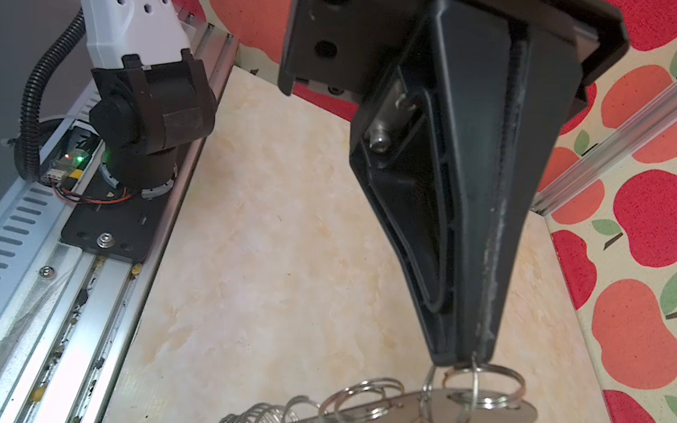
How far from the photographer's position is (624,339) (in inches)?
24.43

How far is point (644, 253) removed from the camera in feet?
2.095

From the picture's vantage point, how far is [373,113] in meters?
0.125

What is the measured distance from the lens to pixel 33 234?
37.7 centimetres

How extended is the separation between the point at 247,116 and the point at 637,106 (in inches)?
28.41

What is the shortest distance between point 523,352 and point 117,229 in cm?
56.6

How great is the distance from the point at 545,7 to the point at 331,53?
0.060m

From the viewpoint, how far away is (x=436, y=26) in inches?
3.49

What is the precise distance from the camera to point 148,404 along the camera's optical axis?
1.099 feet

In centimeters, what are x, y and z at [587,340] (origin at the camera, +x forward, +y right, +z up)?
(68.2, 49.1, -23.8)

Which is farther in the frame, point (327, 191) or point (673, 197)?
point (673, 197)

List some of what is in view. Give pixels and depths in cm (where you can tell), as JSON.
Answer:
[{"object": "keyring", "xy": [482, 402]}, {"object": "bench", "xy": [275, 271], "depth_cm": 46.0}]

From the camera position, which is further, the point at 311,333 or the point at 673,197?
the point at 673,197

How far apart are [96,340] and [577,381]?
670mm

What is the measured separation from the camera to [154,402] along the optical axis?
1.107 ft

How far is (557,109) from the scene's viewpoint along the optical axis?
95 mm

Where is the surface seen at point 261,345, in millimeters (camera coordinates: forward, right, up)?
(402, -78, -132)

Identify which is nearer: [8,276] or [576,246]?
[8,276]
